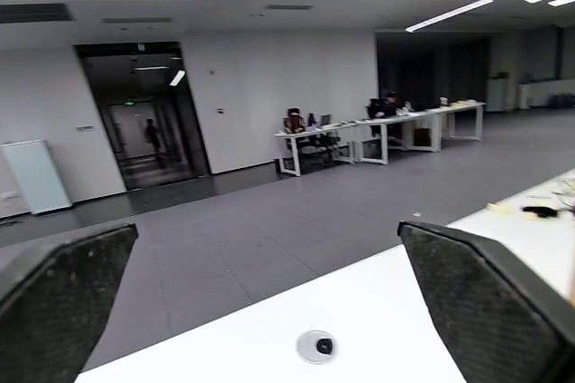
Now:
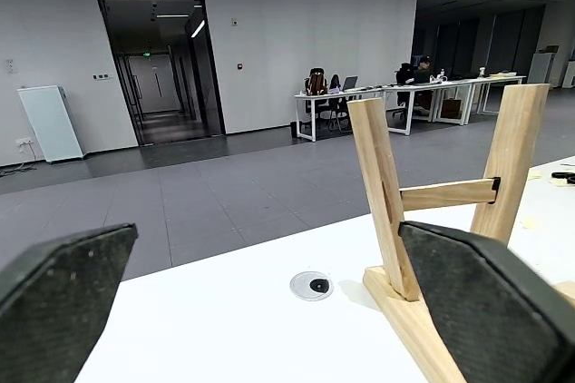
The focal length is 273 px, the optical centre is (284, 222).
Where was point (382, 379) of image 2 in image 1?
out of view
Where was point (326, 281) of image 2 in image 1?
[330, 341]
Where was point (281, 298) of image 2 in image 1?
[291, 362]
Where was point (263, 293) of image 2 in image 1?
[273, 358]
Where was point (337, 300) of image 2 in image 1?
[344, 360]
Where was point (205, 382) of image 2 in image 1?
out of view
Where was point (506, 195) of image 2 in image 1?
hidden
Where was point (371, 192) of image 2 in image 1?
moved
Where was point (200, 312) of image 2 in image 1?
out of view
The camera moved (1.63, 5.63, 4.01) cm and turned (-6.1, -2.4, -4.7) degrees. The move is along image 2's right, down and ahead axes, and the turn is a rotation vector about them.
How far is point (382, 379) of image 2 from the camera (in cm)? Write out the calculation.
Same point in image 1: out of view, so can't triangulate
Depth: about 26.6 cm
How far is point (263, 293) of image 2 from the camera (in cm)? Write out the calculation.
Same point in image 1: (273, 358)
Lens distortion: small
With the camera's turn undone = (273, 358) rotated by (6.1, 2.4, 4.7) degrees = (275, 322)
Disparity in y = 322 - 293 = 29 px
Pixels from centre = 322 - 222 = 100 px
Depth = (focal length * move down - pixels from centre * move ahead) / disparity = (273 * 5.63 - 100 * 4.01) / 29 = (1536.99 - 401) / 29 = 1135.99 / 29 = 39.2 cm
